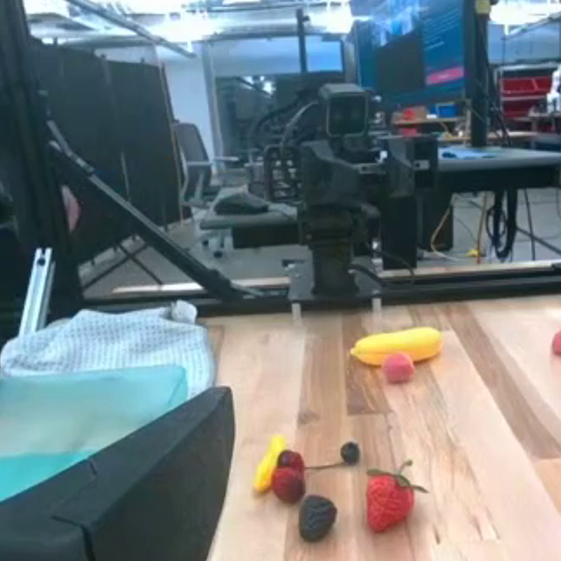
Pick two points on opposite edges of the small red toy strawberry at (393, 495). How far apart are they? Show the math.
True span ≈ 2.9 cm
Opposite edges: (389, 474), (400, 521)
Span in pixels = sqrt((400 - 389)^2 + (521 - 474)^2) = 48 px
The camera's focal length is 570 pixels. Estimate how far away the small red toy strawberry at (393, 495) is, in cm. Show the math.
Depth = focal length * true span / span in pixels = 570 * 2.9 / 48 = 34.4 cm
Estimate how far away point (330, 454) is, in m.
0.437
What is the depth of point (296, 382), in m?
0.561
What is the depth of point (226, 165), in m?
5.209
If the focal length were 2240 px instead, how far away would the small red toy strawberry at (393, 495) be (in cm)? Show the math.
Depth = focal length * true span / span in pixels = 2240 * 2.9 / 48 = 135.3 cm
